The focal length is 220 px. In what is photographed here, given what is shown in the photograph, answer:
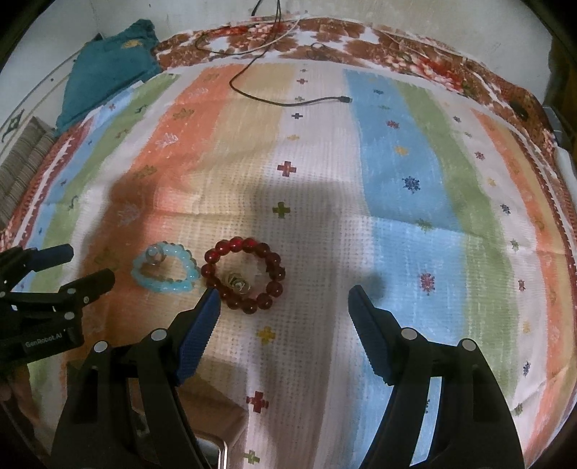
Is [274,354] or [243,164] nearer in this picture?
[274,354]

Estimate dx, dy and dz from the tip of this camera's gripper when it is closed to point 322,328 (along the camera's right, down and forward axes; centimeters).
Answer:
(2.6, 3.6, 3.3)

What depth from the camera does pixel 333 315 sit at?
166 millimetres

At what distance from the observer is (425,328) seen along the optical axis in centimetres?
15.5

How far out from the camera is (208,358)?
0.15 meters

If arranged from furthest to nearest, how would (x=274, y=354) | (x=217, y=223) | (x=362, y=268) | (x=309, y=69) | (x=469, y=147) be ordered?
(x=309, y=69)
(x=469, y=147)
(x=217, y=223)
(x=362, y=268)
(x=274, y=354)

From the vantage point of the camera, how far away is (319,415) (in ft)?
0.42

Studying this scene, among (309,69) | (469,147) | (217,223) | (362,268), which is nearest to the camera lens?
(362,268)

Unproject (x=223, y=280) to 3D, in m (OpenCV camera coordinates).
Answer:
(-0.056, 0.038, 0.184)

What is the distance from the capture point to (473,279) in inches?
6.68

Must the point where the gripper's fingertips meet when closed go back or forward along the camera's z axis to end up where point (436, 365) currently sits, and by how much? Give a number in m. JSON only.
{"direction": "back", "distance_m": 0.071}

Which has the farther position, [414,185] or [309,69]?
[309,69]

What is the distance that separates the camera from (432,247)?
183mm

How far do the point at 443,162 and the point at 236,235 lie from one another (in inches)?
11.29

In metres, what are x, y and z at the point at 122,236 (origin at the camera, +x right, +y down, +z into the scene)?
(-0.190, 0.000, 0.203)

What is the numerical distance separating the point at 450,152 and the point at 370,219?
0.720 ft

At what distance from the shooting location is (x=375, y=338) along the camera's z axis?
3.09 inches

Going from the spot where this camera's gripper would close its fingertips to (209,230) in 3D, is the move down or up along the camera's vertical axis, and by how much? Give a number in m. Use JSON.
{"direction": "up", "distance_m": 0.042}

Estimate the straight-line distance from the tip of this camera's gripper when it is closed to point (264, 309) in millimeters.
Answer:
53

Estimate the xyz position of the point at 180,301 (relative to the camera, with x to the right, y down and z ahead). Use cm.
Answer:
(-9.6, 5.9, 17.6)

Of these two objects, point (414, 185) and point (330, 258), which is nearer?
point (330, 258)

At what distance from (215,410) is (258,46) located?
28.39 inches

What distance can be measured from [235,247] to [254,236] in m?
0.02

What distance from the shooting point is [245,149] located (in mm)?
251

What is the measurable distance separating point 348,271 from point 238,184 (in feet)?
0.46

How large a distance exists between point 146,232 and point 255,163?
14.4 cm

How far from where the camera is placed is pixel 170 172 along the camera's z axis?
24.0 centimetres
